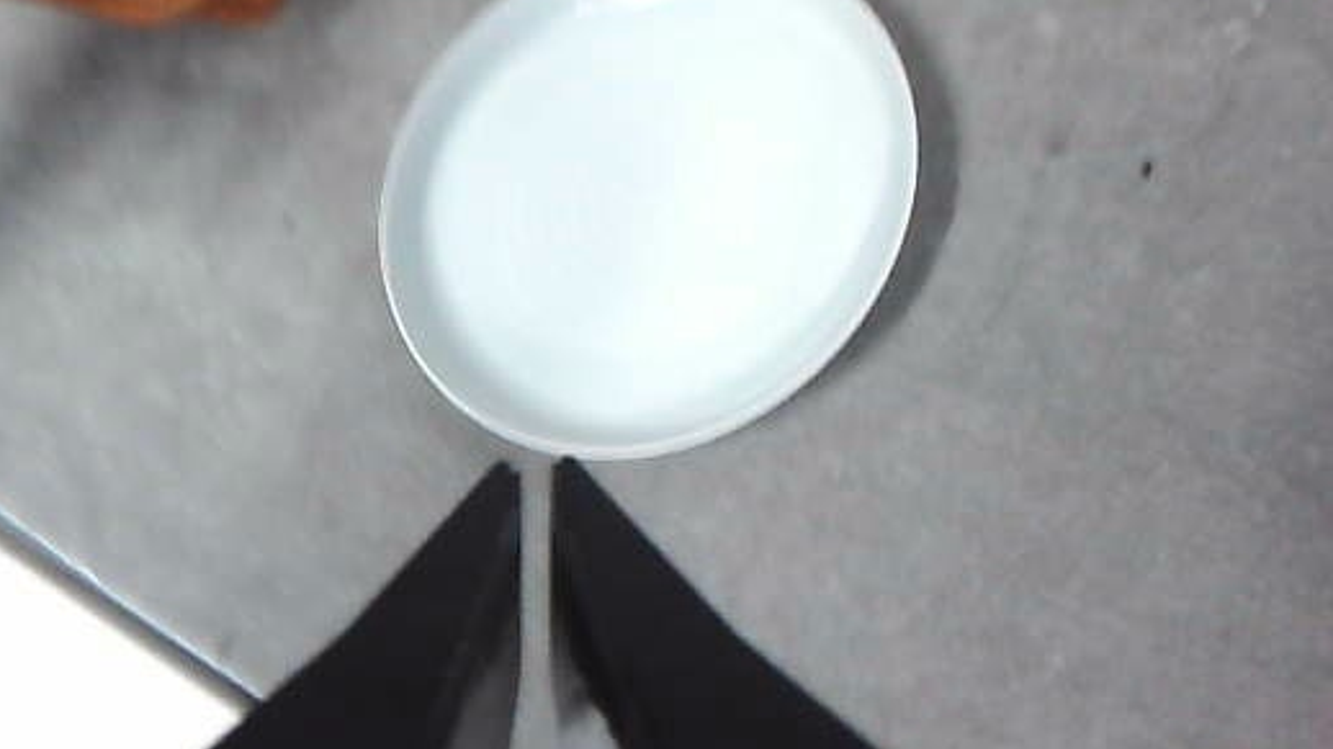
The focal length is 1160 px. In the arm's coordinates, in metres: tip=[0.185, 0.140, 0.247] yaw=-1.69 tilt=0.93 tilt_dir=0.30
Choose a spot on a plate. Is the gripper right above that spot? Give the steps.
Plate: pixel (649, 184)
Going straight down, the gripper lands at: (943, 673)
Gap right in the picture ≈ -0.071 m
Gap up in the picture ≈ 0.155 m
Picture right, in the arm's axes = (cos(yaw), sin(yaw)) = (cos(-1.69), sin(-1.69)) = (-0.119, -0.993)
Picture up, in the arm's axes = (-sin(yaw), cos(yaw)) = (0.993, -0.119)
Move = gap right · picture right + gap up · picture up = -0.071 · (-0.119, -0.993) + 0.155 · (0.993, -0.119) = (0.162, 0.052) m
Goal = tip + move = (0.185, 0.140) + (0.162, 0.052) = (0.347, 0.192) m
Distance to move = √(0.162² + 0.052²) = 0.170 m
Lined up (within 0.02 m)? 0.170 ≥ 0.02, so no
